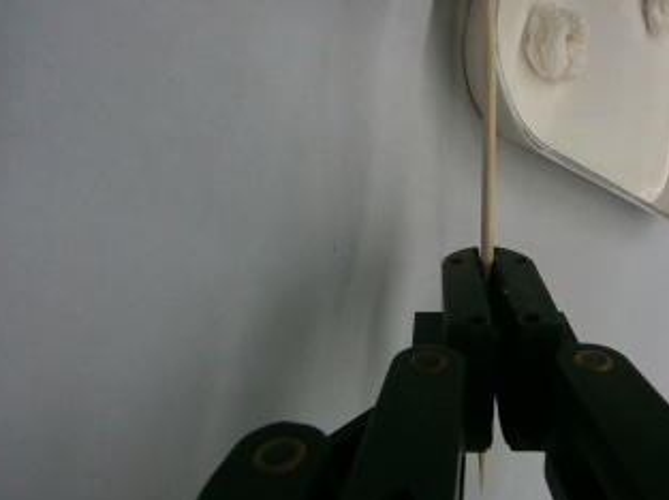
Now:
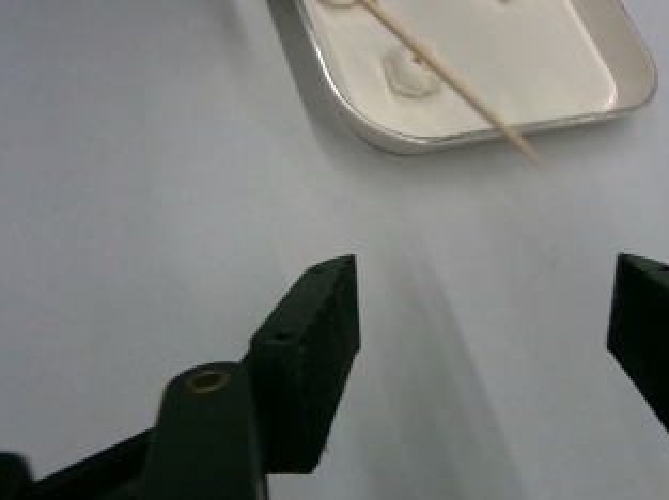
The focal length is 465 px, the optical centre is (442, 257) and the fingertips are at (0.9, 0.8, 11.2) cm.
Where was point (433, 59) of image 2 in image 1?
[578, 50]
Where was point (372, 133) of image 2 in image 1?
[501, 105]
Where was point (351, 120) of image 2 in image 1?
[490, 79]
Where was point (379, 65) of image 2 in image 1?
[526, 12]
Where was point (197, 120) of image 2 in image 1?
out of view
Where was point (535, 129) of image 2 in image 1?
[613, 191]
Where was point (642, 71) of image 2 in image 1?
out of view
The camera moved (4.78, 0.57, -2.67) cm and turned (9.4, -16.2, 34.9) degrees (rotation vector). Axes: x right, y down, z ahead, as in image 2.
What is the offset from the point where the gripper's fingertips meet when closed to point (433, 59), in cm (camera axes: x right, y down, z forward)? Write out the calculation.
Match in image 1: (578, 50)
Lens distortion: small
Corrected for the turn = (578, 50) rotated by (-9.4, 16.2, -34.9) degrees = (582, 40)
Disparity in x = 582 - 433 = 149 px
Pixels from centre = 582 - 442 = 140 px
Depth = (focal length * move right - pixels from centre * move ahead) / disparity = (465 * 4.78 - 140 * (-2.67)) / 149 = (2222.7 - (-373.8)) / 149 = 2596.5 / 149 = 17.4 cm
Right of the camera = (x - centre x) * depth / focal length = (433 - 442) * 17.4 / 465 = -0.3 cm
Down from the camera = (y - centre y) * depth / focal length = (59 - 257) * 17.4 / 465 = -7.4 cm
Offset = (right, down, depth) - fingertips = (-0.3, -7.4, 17.4) - (0.9, 0.8, 11.2) = (-1.2, -8.2, 6.2) cm
Between the fingers? no
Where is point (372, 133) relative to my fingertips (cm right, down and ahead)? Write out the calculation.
Match in image 1: (501, 105)
Lens distortion: small
Corrected for the turn = (501, 105) rotated by (-9.4, 16.2, -34.9) degrees = (550, 131)
Disparity in x = 550 - 372 = 178 px
Pixels from centre = 550 - 442 = 108 px
Depth = (focal length * move right - pixels from centre * move ahead) / disparity = (465 * 4.78 - 108 * (-2.67)) / 178 = (2222.7 - (-288.36)) / 178 = 2511.06 / 178 = 14.1 cm
Right of the camera = (x - centre x) * depth / focal length = (372 - 442) * 14.1 / 465 = -2.1 cm
Down from the camera = (y - centre y) * depth / focal length = (133 - 257) * 14.1 / 465 = -3.8 cm
Offset = (right, down, depth) - fingertips = (-2.1, -3.8, 14.1) - (0.9, 0.8, 11.2) = (-3.0, -4.6, 2.9) cm
Between the fingers? no
